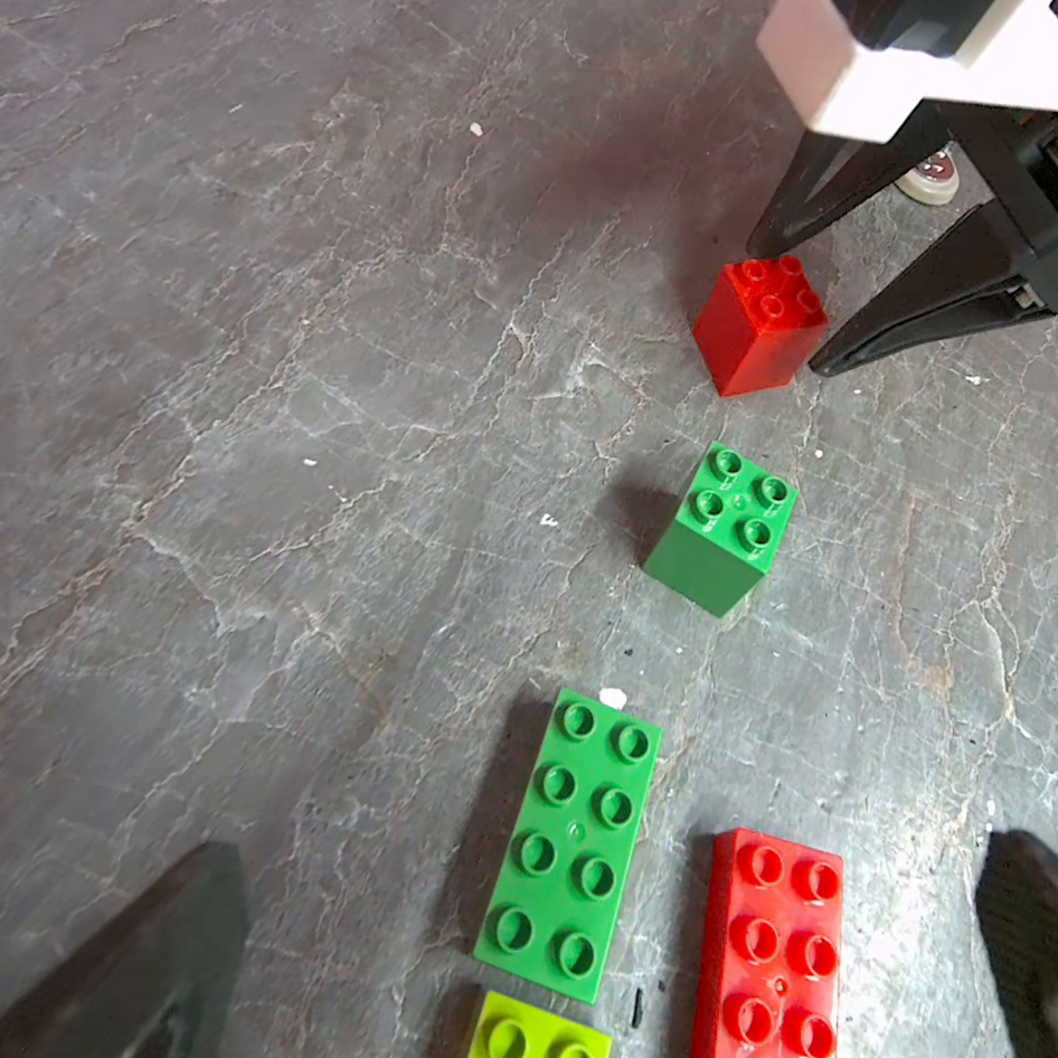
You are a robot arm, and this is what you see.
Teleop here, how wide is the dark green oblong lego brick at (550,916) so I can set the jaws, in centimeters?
I'd estimate 3.2 cm.

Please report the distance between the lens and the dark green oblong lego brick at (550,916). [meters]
0.186 m, roughly.

